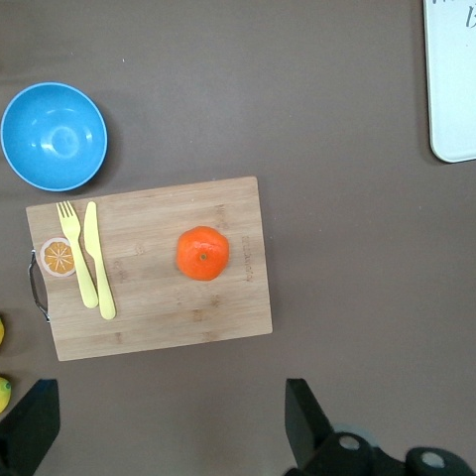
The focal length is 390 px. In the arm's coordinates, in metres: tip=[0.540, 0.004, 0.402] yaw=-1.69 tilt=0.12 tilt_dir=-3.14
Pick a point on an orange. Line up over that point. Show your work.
Orange: pixel (201, 247)
Going straight down, the gripper lands at: (185, 234)
Gap right in the image ≈ 0.021 m
Gap up in the image ≈ -0.014 m
Image right, in the arm's axes = (cos(yaw), sin(yaw)) = (cos(-1.69), sin(-1.69)) = (-0.119, -0.993)
Image up, in the arm's axes = (-sin(yaw), cos(yaw)) = (0.993, -0.119)
Move = gap right · image right + gap up · image up = 0.021 · (-0.119, -0.993) + (-0.014) · (0.993, -0.119) = (-0.016, -0.019) m
Goal = tip + move = (0.540, 0.004) + (-0.016, -0.019) = (0.524, -0.015) m
Length of the move = √((-0.016)² + (-0.019)²) = 0.025 m
Lined up already (within 0.02 m)? 0.025 ≥ 0.02, so no
